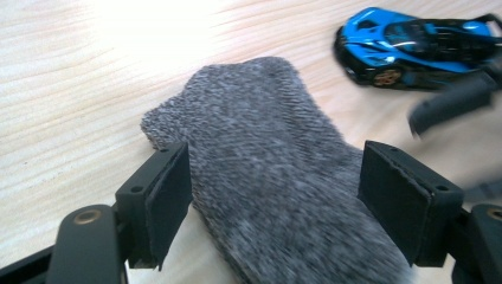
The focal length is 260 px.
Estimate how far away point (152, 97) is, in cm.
16.3
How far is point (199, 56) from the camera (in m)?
0.187
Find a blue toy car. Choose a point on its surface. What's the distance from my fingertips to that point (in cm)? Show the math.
Where the fingertips would meet: pixel (273, 159), depth ≈ 11.4 cm
Blue toy car: pixel (399, 51), depth ≈ 19.1 cm
Ahead = object depth − fingertip depth = 19.1 − 11.4 = 7.7 cm
Right of the fingertips ≈ 10.2 cm
Down from the fingertips ≈ -7.5 cm
Distance = √(ahead² + right² + down²) = √(7.7² + 10.2² + (-7.5)²) = 14.8 cm
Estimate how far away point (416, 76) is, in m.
0.194
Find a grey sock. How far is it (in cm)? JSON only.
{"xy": [297, 233], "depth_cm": 10.1}
